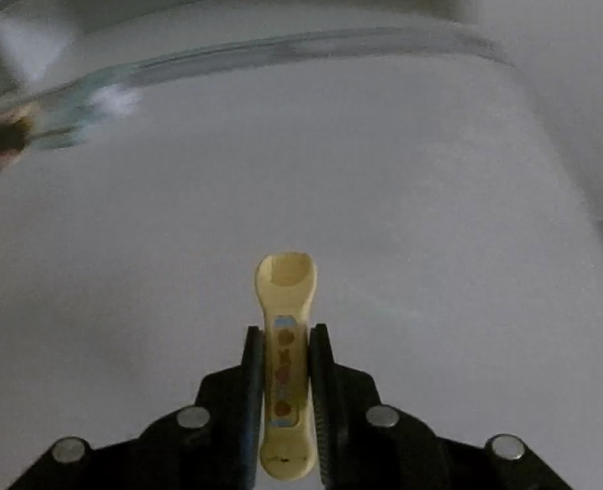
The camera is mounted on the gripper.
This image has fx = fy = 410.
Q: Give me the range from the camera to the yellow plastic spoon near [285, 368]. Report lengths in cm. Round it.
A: 11 cm.
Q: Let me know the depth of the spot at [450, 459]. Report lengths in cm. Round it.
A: 7 cm.
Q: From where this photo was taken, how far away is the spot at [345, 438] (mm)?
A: 76 mm.
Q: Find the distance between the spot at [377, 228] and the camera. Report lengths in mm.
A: 186 mm.
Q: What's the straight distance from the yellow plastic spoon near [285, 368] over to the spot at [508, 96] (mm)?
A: 233 mm.
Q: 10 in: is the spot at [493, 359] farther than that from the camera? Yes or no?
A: No.
